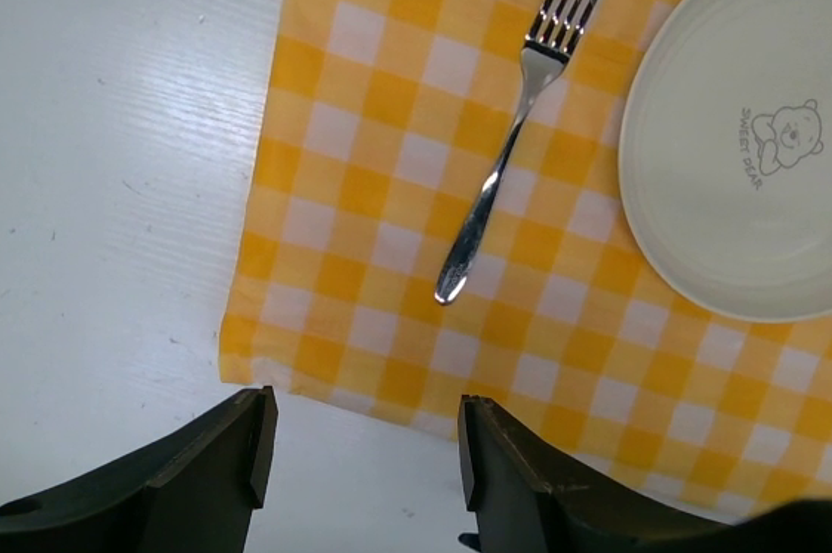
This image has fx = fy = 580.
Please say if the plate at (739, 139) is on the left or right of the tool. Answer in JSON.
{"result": "right"}
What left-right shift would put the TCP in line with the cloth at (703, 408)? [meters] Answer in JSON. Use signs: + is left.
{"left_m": -0.203}
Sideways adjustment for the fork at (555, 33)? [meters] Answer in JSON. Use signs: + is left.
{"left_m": -0.093}
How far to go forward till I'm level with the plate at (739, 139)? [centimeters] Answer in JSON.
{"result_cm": 20.7}
